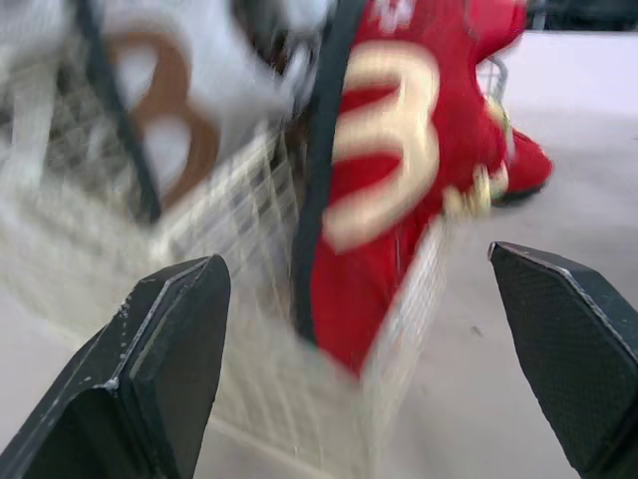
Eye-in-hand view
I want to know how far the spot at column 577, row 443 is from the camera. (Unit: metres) 0.068 metres.
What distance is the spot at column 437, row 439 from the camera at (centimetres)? 17.9 centimetres.
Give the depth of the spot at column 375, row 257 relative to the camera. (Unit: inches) 5.3 inches.
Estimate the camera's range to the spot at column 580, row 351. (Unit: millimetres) 66 millimetres.
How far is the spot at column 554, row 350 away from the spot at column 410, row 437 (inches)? 5.2 inches.
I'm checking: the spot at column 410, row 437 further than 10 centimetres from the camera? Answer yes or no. Yes.
